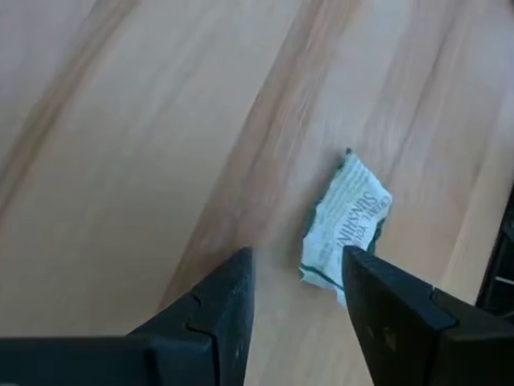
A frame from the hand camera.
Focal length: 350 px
How far above or below the gripper's pointing line does the crumpled green-and-white Stevia sachet sit in the in-hand camera (m)? Answer in a sentence.
In the wrist camera image, the vertical offset of the crumpled green-and-white Stevia sachet from the gripper's pointing line is 0.006m up.
is the gripper right of the crumpled green-and-white Stevia sachet
Reply YES or NO.
NO.
Along the tool's pointing axis, how far past the tip is the crumpled green-and-white Stevia sachet (m)? Answer in a sentence.
The gripper's remaining advance to be level with the crumpled green-and-white Stevia sachet is 0.009m.
